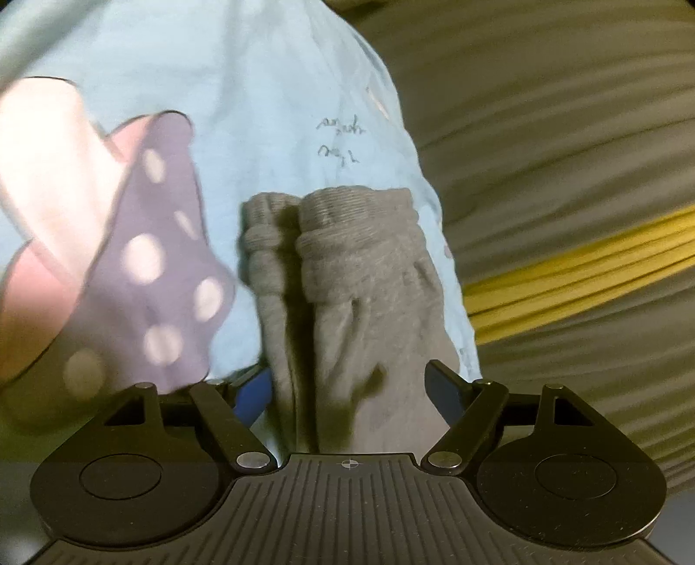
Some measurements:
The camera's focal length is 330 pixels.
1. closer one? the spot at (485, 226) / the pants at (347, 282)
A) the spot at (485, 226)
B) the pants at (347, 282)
B)
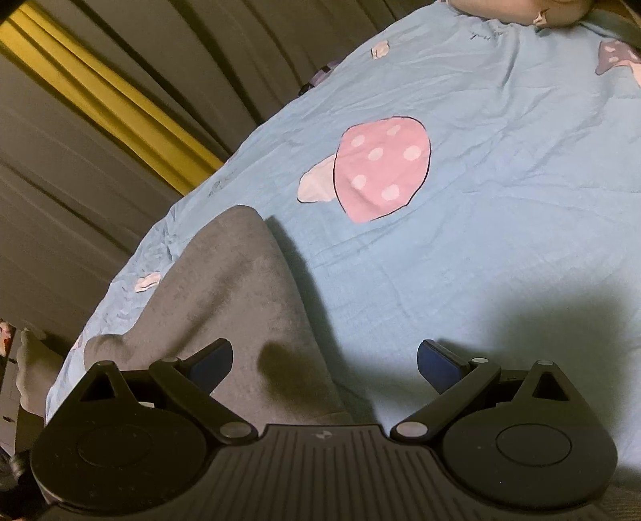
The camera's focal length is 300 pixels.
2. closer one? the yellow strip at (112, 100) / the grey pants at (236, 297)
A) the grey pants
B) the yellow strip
A)
